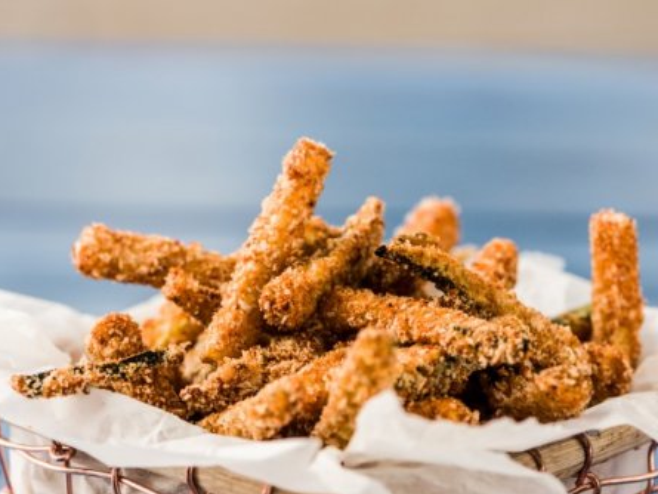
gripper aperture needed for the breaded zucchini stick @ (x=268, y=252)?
15 millimetres
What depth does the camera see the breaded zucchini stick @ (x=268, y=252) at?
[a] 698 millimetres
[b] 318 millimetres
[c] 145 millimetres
a
